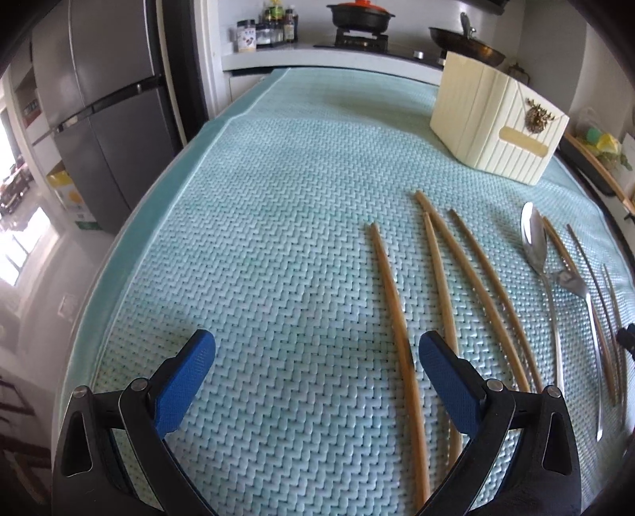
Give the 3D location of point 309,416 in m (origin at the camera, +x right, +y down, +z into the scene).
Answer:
(-0.003, 0.070, 0.096)

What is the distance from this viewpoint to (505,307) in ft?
0.418

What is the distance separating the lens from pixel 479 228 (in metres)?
0.172

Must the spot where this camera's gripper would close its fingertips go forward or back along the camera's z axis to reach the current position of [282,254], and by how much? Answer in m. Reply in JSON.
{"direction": "forward", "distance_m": 0.019}

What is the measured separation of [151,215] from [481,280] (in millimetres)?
257

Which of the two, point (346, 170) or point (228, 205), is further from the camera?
point (346, 170)

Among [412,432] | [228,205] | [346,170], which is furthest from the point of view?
[346,170]

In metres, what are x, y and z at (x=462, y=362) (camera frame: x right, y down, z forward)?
(0.056, 0.038, 0.077)

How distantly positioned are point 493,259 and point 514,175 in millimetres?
175

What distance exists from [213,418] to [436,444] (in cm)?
10.8

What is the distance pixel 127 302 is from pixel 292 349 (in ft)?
0.366

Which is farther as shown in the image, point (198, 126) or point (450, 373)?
point (198, 126)

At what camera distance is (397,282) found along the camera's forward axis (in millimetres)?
140

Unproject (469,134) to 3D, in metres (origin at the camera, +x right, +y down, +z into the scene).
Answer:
(0.170, -0.142, 0.205)

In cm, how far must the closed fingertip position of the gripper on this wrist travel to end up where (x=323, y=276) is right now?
2.9

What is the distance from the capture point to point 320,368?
110mm

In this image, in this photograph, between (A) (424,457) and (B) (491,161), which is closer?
(A) (424,457)

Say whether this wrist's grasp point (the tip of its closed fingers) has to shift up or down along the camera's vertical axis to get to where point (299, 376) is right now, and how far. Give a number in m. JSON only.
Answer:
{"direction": "down", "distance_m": 0.019}

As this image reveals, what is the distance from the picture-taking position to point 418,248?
0.509 ft

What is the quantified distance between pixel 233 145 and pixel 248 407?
235 millimetres

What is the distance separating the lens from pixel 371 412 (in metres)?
0.097

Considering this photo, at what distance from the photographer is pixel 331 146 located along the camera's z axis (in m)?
0.229

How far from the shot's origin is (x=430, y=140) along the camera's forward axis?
0.845 feet

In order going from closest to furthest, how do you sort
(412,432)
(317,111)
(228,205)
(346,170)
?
(412,432) < (228,205) < (346,170) < (317,111)

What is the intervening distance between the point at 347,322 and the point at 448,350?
0.054m

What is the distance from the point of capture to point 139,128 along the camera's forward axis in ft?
1.898

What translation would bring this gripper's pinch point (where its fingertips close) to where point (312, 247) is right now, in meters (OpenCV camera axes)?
(-0.002, -0.044, 0.022)
